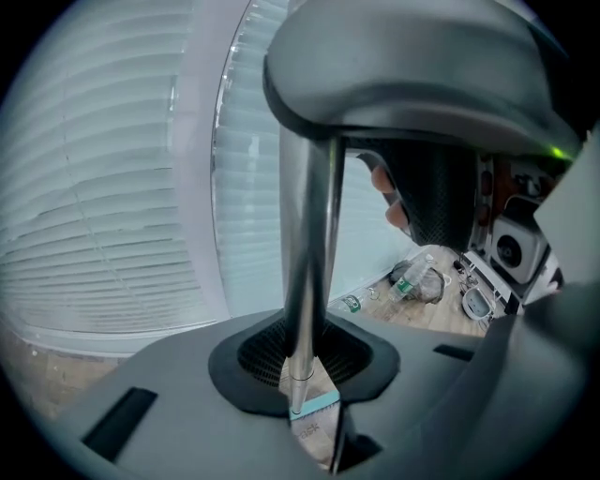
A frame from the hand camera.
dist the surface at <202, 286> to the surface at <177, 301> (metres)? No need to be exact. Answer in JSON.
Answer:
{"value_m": 0.07}
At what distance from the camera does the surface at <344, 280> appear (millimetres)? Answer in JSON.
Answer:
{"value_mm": 511}
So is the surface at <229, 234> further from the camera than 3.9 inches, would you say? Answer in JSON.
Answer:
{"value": true}
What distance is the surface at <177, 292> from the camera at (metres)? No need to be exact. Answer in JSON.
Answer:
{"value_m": 0.17}
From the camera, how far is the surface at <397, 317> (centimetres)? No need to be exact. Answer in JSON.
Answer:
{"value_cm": 63}
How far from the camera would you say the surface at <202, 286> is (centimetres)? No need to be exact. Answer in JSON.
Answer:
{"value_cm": 18}
